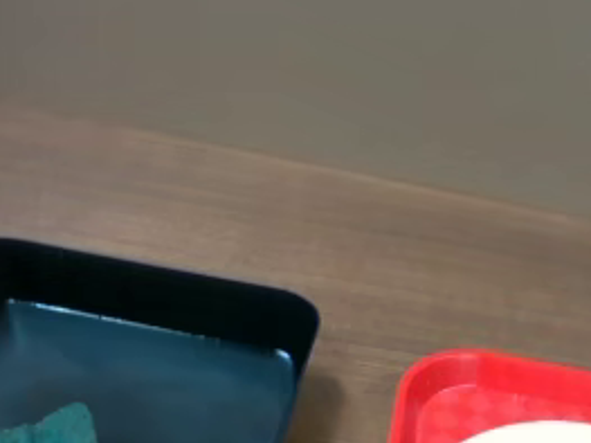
depth reading for the spot at pixel (57, 70) (centimetres)	63
real distance the spot at pixel (270, 250) to the spot at pixel (160, 239) (centimetres)	7
farther of the spot at pixel (270, 250) and the spot at pixel (266, 412)	spot at pixel (270, 250)
camera range to the spot at pixel (569, 118) (centimetres)	55
closest between the spot at pixel (324, 194) and the spot at pixel (108, 234)	spot at pixel (108, 234)
